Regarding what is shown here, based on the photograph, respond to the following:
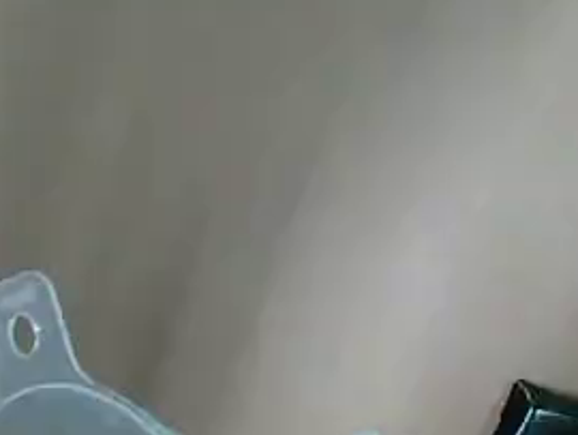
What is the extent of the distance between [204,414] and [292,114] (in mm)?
176

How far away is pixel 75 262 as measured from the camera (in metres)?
0.419

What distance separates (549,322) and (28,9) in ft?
1.160

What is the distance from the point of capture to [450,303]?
0.499m

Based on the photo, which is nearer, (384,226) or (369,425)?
(384,226)

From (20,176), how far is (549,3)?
0.284 metres

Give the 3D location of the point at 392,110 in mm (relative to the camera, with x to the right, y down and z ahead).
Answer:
(54, -54, 447)

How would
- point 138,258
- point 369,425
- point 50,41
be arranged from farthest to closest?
point 369,425
point 138,258
point 50,41

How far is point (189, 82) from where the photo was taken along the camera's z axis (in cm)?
41.0

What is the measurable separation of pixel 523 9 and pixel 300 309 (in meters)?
0.197

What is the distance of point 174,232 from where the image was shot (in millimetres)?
431

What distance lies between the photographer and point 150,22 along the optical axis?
39.7 centimetres

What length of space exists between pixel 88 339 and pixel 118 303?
0.026m

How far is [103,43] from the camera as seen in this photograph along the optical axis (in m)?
0.393

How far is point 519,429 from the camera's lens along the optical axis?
533mm

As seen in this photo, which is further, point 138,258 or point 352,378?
point 352,378

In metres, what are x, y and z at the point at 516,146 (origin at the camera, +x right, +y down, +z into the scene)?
(0.128, -0.038, 0.478)

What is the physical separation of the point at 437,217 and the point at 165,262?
0.512 feet

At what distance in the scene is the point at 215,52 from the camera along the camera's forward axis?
0.410 metres

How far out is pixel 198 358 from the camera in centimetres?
45.7

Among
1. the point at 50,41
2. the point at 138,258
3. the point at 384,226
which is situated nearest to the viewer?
the point at 50,41

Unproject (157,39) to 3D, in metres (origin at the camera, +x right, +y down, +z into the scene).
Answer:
(-0.061, -0.080, 0.399)

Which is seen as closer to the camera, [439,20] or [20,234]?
[20,234]
